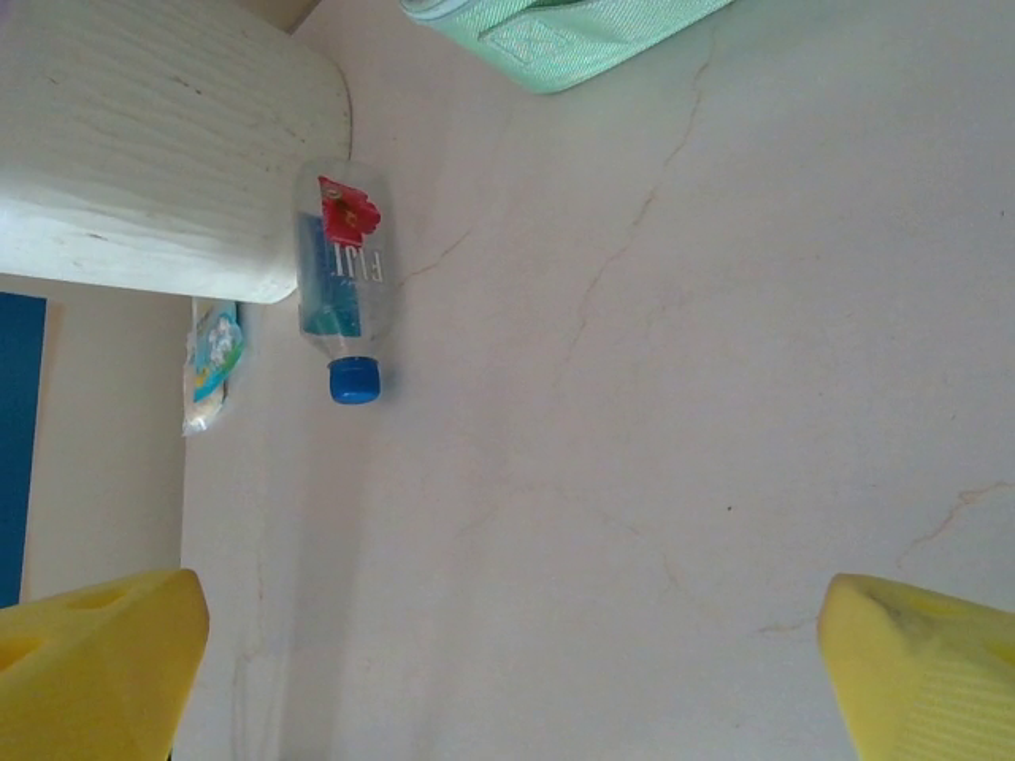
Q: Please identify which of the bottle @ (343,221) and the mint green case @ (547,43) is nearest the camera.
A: The mint green case.
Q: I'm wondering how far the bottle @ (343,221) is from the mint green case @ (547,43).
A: 17.7 cm.
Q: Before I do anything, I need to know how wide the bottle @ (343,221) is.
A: 5.7 cm.
